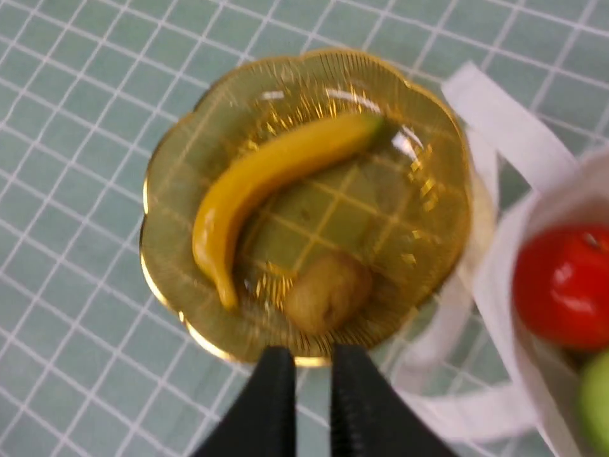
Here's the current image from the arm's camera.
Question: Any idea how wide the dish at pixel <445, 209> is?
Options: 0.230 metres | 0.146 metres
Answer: 0.230 metres

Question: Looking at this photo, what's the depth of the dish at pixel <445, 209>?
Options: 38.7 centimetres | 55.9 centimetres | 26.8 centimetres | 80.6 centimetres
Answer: 38.7 centimetres

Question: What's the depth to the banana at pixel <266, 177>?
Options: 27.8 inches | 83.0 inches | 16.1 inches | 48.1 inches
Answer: 16.1 inches

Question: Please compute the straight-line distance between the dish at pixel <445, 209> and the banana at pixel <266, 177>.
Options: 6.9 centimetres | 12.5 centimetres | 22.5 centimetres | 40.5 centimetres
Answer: 12.5 centimetres

